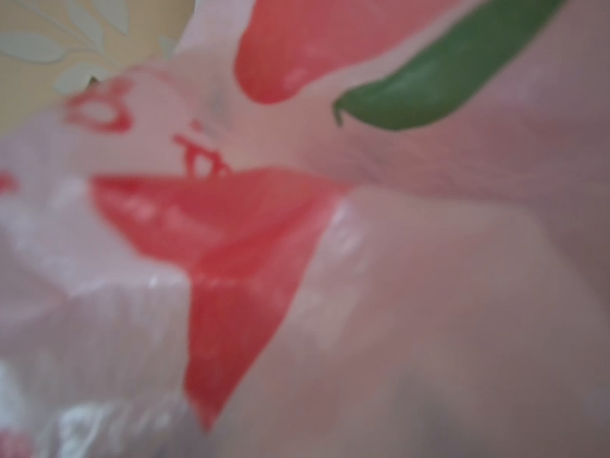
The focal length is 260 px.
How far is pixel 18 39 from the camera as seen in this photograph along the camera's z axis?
12.82 inches

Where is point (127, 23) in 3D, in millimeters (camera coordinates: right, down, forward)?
(-277, -302, 400)

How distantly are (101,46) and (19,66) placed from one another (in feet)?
0.33

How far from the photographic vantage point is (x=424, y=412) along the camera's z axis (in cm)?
6.8

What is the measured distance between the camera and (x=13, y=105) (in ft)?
1.08

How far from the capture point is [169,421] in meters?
0.09

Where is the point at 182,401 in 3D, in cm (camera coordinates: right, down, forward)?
(-4.0, 5.3, 8.6)

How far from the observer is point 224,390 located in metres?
0.09

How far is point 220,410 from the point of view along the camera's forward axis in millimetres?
84

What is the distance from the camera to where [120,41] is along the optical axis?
1.301 feet

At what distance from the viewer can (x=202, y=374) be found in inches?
3.47

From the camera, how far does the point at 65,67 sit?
1.173 feet

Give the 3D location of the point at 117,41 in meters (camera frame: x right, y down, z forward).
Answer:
(-0.287, -0.271, 0.394)
